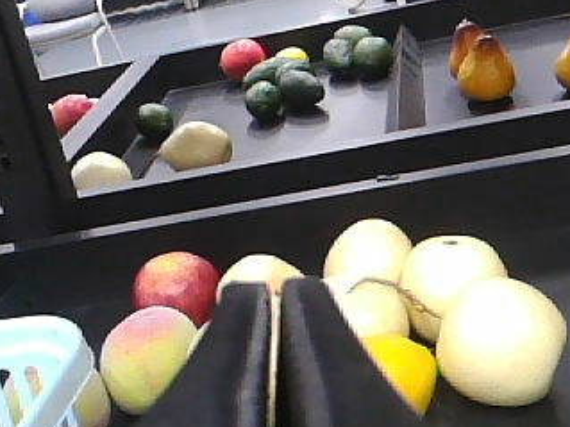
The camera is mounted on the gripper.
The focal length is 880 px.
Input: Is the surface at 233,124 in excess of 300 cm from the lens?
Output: No.
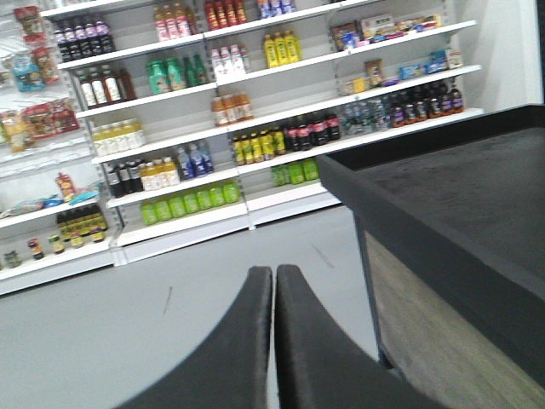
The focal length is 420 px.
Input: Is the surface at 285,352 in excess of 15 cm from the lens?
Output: No.
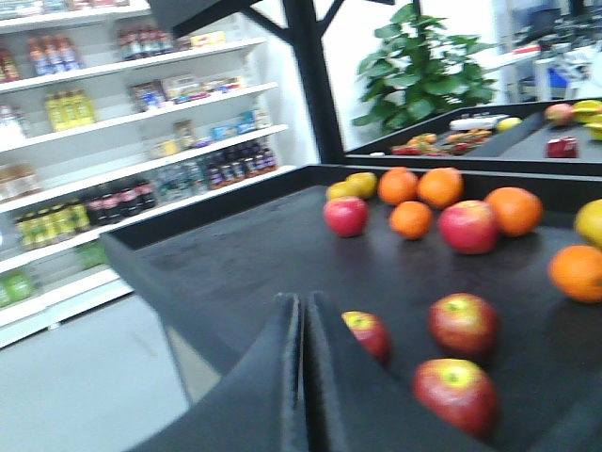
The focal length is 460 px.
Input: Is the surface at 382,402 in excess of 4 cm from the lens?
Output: Yes.
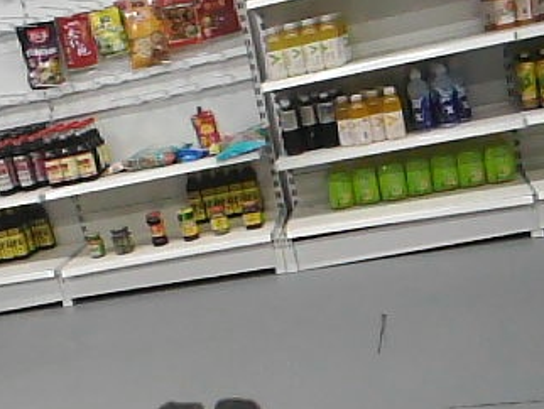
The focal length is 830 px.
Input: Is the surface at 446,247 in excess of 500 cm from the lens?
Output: No.
